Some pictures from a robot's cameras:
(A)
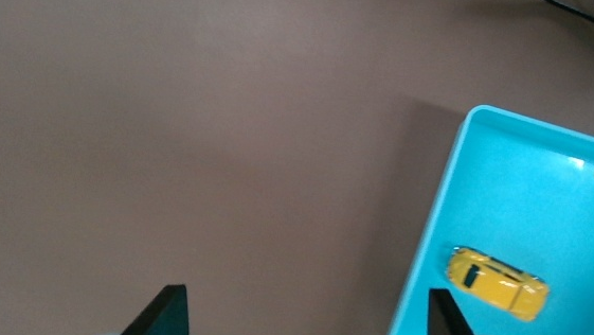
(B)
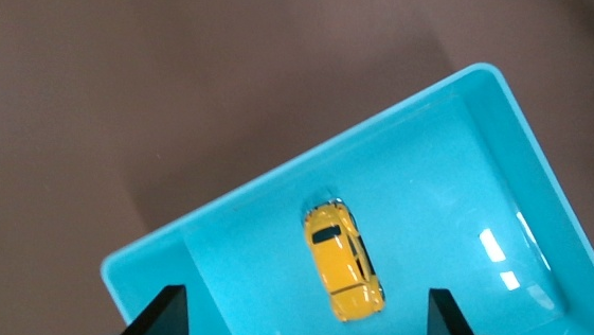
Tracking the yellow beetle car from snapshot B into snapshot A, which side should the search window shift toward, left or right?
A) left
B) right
B) right
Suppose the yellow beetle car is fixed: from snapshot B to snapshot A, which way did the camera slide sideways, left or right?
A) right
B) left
B) left
